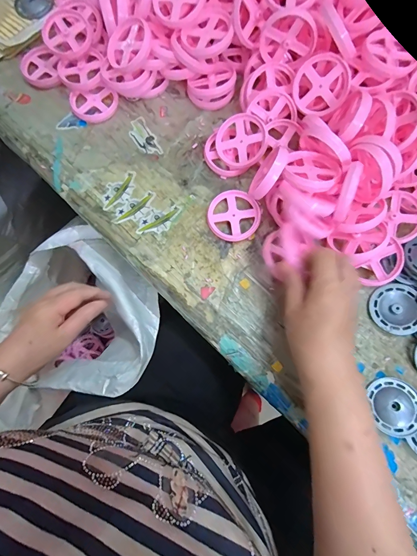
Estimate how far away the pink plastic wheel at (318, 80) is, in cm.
36.5
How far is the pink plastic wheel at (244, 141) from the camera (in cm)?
37.9
